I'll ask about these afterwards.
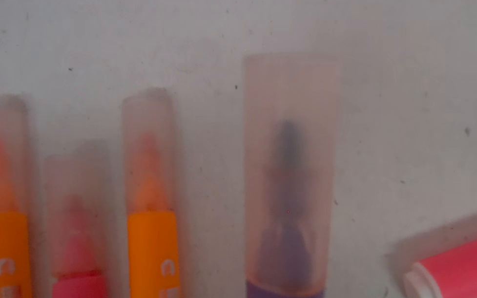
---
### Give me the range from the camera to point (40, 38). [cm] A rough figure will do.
That's 14 cm.

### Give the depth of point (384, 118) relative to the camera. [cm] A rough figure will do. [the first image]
About 11 cm from the camera.

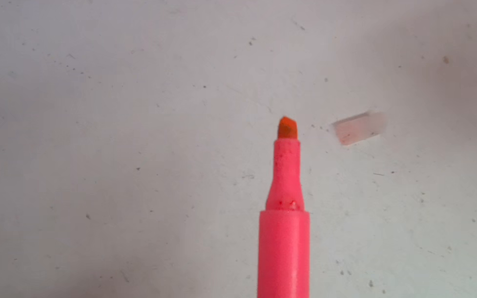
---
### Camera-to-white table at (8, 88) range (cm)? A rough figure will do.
It's about 21 cm away.

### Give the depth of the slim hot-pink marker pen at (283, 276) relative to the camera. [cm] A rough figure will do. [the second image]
It's 8 cm away.

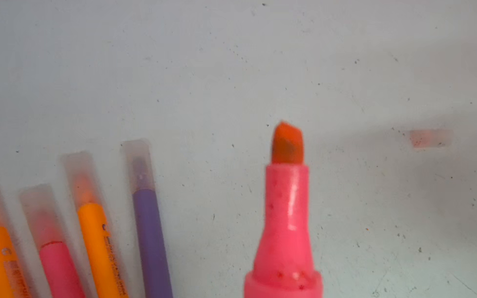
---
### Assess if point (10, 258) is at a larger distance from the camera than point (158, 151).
nope

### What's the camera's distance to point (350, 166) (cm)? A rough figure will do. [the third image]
Point (350, 166) sits about 27 cm away.

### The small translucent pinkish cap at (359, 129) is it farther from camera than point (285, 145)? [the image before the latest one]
yep

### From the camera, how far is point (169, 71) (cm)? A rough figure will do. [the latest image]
Roughly 29 cm from the viewpoint.

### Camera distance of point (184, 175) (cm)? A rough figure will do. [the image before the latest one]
About 20 cm from the camera.

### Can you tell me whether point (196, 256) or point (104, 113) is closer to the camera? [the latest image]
Pretty sure it's point (196, 256).

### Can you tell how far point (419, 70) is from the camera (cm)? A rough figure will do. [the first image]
Depth: 11 cm.

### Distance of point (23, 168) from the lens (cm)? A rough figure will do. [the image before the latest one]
Estimated at 19 cm.

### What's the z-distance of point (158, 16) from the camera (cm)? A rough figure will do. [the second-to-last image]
26 cm from the camera.

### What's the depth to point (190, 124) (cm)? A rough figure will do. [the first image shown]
The camera is 12 cm from point (190, 124).

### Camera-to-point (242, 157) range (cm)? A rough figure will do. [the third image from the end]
Looks like 11 cm.

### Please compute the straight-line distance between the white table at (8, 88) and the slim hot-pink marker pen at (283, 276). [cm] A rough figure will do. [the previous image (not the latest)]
Roughly 20 cm in a straight line.

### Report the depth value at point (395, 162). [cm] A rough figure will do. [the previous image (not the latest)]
Its depth is about 23 cm.

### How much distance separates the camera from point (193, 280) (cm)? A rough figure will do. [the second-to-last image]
That's 17 cm.

